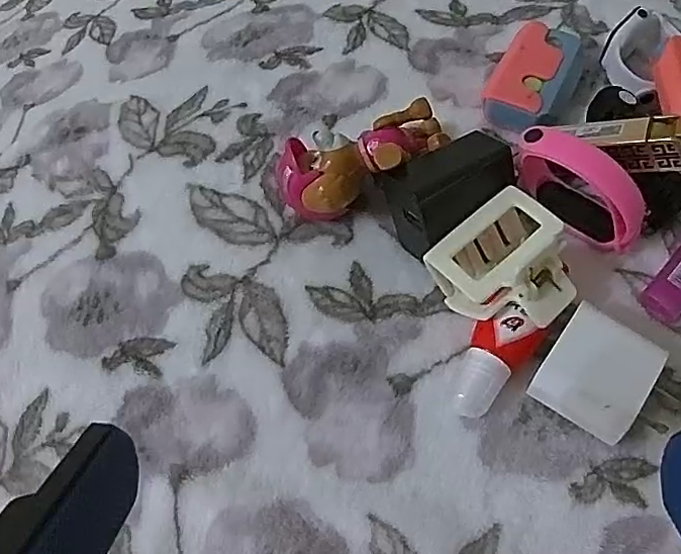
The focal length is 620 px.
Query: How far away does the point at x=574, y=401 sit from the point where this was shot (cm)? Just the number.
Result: 23.3
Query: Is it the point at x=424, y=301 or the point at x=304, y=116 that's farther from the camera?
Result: point at x=304, y=116
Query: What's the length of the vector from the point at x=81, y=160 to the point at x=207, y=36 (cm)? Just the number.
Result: 12.1
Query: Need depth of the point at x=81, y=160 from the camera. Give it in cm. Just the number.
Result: 35.8
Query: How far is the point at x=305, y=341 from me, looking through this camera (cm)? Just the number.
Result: 28.3
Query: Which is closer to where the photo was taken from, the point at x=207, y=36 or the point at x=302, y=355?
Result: point at x=302, y=355
